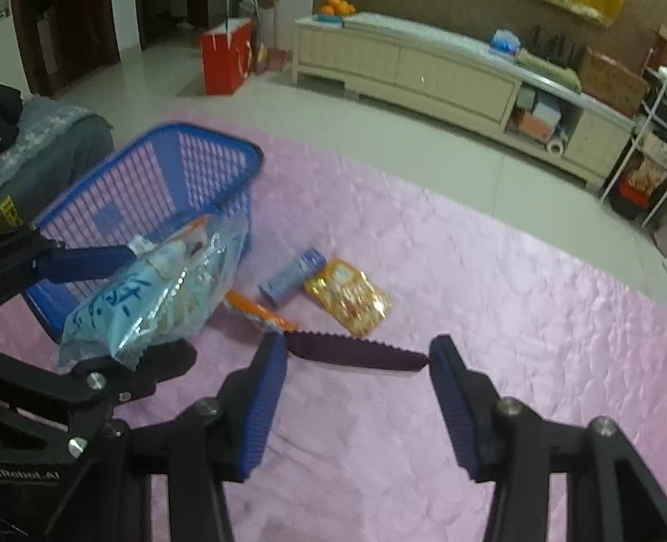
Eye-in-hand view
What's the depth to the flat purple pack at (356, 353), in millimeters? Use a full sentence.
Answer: In camera coordinates, the flat purple pack at (356, 353) has a depth of 122 mm.
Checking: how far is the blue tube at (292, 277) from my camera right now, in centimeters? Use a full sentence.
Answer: In this image, the depth of the blue tube at (292, 277) is roughly 36.1 cm.
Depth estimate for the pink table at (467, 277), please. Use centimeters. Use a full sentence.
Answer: The distance between the lens and the pink table at (467, 277) is 39.4 cm.
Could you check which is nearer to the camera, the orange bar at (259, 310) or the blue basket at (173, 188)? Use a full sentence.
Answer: Of the blue basket at (173, 188) and the orange bar at (259, 310), the one nearer the lens is the orange bar.
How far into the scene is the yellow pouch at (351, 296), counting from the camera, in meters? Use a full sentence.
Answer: From the viewpoint of this photo, the yellow pouch at (351, 296) is 0.367 m away.
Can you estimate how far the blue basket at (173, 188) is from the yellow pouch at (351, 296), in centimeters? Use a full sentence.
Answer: The vector from the yellow pouch at (351, 296) to the blue basket at (173, 188) has a length of 27.2 cm.
